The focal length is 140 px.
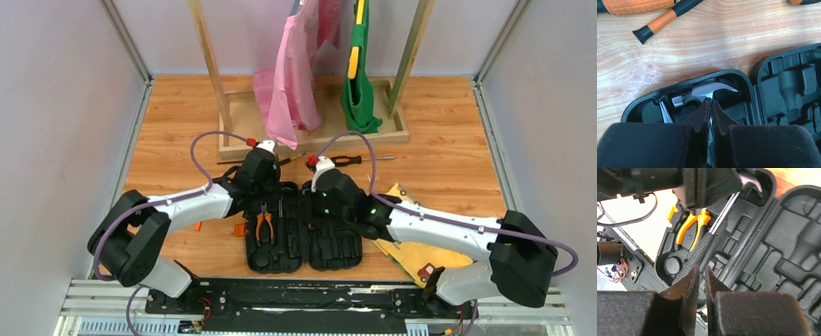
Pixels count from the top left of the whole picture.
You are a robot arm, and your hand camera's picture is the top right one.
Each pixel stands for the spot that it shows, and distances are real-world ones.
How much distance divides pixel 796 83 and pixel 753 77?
78 mm

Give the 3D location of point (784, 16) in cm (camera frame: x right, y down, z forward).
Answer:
(10.6, -9.9, 19.5)

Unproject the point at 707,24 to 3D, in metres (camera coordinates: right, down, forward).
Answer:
(-0.005, -0.075, 0.167)

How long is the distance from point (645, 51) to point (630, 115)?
71mm

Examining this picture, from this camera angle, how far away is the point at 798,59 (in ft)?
0.67

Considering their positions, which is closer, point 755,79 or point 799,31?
point 755,79

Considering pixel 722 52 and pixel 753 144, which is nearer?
pixel 753 144

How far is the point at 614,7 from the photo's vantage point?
123mm

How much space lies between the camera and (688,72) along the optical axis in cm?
16.9

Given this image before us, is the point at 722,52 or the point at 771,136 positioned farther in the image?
the point at 722,52

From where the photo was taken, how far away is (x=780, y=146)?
0.100 ft

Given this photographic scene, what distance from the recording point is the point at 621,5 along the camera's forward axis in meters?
0.12

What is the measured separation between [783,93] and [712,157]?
0.14 metres

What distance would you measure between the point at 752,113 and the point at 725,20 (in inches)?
4.76

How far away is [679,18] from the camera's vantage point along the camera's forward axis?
157 millimetres

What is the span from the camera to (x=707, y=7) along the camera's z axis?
6.46 inches

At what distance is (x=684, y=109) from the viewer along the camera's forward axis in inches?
5.98
